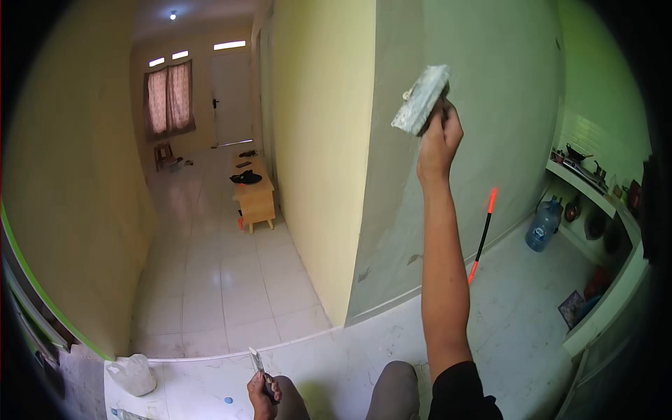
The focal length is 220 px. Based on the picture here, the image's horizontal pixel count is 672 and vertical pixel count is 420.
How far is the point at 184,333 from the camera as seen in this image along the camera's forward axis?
0.911m

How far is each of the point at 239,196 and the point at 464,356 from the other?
1.648m

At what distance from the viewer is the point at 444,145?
0.262 meters

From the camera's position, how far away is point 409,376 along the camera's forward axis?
47.2 cm

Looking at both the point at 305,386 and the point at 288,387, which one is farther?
the point at 305,386

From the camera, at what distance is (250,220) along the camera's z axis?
166.0cm

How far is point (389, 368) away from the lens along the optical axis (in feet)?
1.681

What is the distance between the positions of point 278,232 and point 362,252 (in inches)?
49.66

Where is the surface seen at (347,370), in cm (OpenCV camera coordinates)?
(8.2, 68.2, 72.6)

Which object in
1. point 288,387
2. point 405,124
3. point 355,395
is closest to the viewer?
point 405,124

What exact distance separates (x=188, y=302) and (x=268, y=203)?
3.062 feet

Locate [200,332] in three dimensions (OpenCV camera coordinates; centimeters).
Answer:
(-74.6, 71.0, 94.2)

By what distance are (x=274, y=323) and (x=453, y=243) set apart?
42.74 inches

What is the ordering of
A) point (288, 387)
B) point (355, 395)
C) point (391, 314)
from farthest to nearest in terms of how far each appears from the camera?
1. point (391, 314)
2. point (355, 395)
3. point (288, 387)

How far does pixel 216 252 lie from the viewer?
4.957ft

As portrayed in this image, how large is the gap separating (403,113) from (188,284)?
1.566 metres

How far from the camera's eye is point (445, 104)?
0.935 feet

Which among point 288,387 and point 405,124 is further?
point 288,387

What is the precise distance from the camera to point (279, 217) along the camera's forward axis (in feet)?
6.446

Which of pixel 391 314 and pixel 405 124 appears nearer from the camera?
pixel 405 124

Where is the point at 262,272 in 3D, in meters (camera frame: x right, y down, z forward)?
(-0.459, 0.430, 1.398)

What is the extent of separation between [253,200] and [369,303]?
1.130 meters

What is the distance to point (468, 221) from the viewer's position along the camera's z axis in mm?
876
